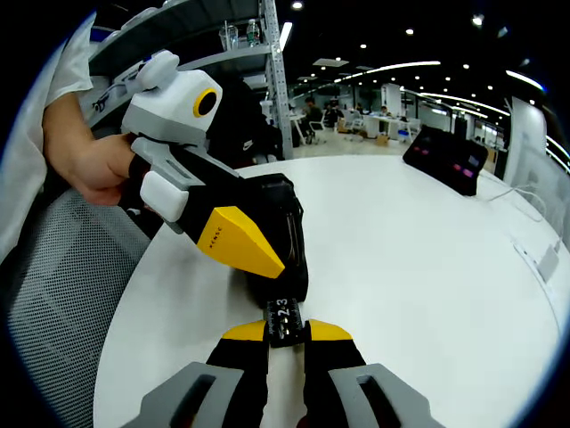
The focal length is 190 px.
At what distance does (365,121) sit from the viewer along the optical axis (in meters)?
3.92

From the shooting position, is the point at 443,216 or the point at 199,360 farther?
the point at 443,216

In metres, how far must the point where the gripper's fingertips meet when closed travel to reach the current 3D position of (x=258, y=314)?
0.04

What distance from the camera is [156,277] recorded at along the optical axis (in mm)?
185

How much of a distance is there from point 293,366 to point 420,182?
1.348ft

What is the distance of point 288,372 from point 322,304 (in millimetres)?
65

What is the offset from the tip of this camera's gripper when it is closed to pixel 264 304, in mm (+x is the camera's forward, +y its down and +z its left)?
(21, 3, 24)

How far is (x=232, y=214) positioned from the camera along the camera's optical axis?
115 millimetres

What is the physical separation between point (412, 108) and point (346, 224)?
20.526 feet

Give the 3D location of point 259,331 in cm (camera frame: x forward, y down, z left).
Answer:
(8.7, 5.5, 1.5)

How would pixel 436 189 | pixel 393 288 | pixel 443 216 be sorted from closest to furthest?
pixel 393 288
pixel 443 216
pixel 436 189

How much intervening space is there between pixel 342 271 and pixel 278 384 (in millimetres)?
118

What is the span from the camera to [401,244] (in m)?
0.19

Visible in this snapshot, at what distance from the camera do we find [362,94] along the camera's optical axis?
4.39 m

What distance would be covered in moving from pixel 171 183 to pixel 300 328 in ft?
0.39

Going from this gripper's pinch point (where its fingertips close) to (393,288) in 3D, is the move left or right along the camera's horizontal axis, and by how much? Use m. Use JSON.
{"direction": "right", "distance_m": 0.092}

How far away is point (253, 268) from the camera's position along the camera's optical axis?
0.387 ft

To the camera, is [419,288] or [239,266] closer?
[239,266]

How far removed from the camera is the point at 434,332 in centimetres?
10.0

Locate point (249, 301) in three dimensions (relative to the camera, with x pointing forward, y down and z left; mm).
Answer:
(158, 68, 34)

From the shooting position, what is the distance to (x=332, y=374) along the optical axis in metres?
0.05

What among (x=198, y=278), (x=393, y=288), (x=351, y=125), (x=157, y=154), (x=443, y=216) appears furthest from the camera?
(x=351, y=125)

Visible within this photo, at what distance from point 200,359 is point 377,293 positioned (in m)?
0.16

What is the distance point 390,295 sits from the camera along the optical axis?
0.14 meters

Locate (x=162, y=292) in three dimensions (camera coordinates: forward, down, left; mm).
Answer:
(167, 73, 139)

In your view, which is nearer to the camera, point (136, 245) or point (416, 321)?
point (416, 321)

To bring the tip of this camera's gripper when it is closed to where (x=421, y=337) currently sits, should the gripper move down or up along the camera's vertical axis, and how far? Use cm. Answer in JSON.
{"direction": "down", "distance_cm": 2.6}
